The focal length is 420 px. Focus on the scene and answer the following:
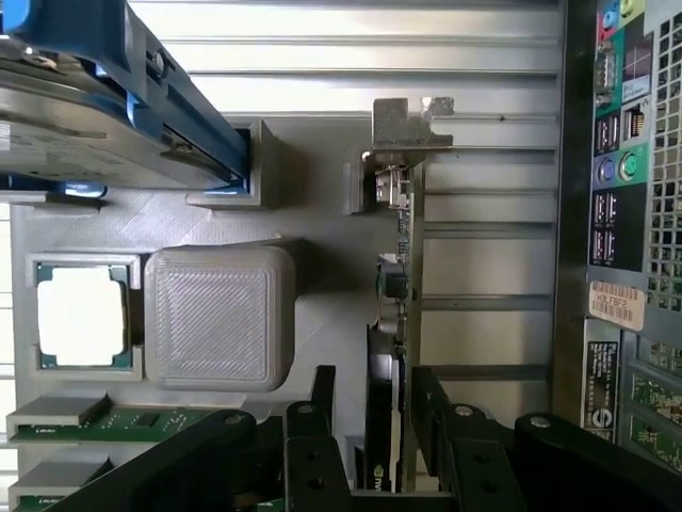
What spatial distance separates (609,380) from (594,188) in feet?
0.325

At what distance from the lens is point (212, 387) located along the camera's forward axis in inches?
3.27

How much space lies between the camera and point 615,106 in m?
0.190

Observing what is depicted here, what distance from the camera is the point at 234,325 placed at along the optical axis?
8.1 cm

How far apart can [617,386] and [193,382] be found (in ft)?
0.729

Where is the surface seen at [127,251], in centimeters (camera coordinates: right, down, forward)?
(-11.2, -0.5, 22.0)

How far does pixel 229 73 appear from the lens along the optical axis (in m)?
0.224

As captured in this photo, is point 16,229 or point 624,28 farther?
point 16,229

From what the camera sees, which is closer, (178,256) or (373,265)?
(178,256)

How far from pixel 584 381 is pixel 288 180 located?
0.186 meters

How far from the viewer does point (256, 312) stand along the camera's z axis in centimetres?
8.1

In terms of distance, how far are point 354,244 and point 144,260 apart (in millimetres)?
109

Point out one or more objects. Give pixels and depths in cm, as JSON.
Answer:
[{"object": "computer case", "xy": [630, 213], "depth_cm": 18.0}, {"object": "grey printed fixture", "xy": [320, 213], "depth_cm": 22.0}, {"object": "raised grey block", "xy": [217, 317], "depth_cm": 8.0}, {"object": "gpu", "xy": [396, 267], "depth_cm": 15.6}, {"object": "CPU chip", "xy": [80, 316], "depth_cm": 20.7}]

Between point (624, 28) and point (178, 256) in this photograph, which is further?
point (624, 28)

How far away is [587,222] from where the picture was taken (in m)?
0.209

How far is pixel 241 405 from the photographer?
0.729ft

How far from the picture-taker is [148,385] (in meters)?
0.224

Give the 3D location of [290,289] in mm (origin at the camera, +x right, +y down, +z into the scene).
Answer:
(-10, 6, 88)
